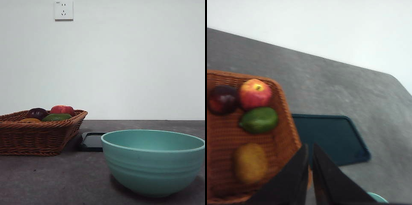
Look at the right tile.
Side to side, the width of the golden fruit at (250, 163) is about six centimetres.
